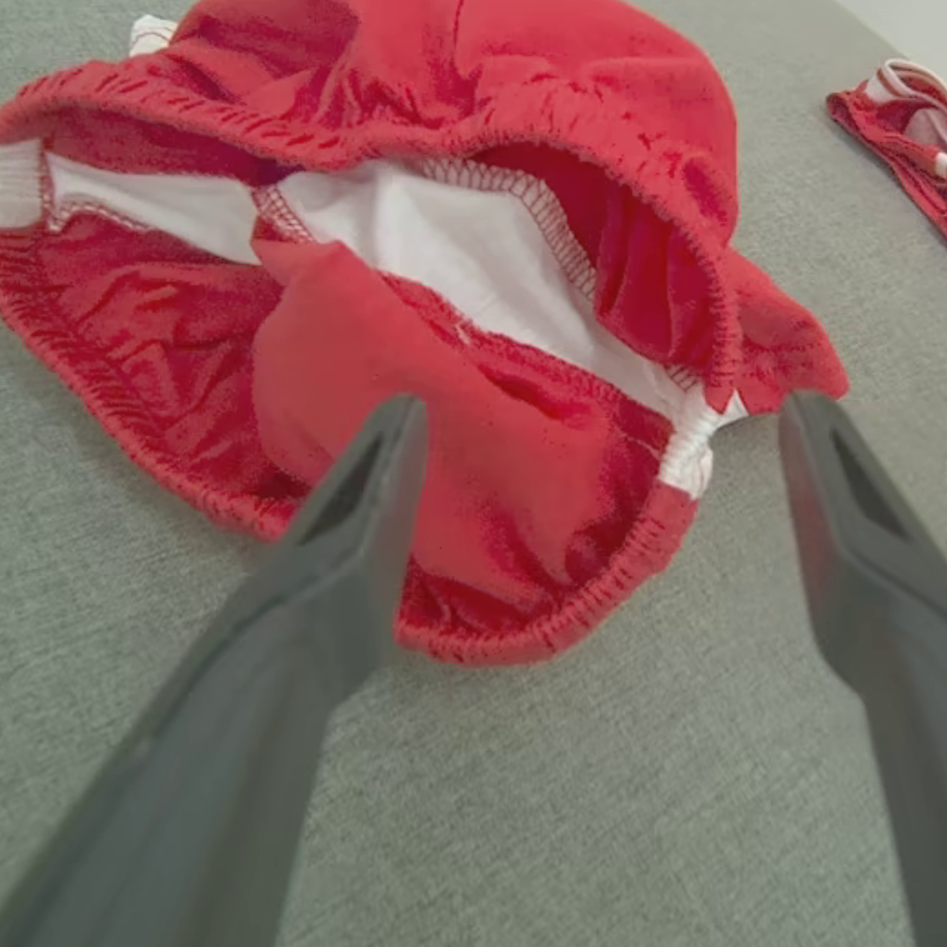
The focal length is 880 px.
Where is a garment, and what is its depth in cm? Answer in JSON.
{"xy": [373, 197], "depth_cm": 16.5}
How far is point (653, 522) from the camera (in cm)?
16.3
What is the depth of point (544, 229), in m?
0.168
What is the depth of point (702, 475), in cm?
17.2
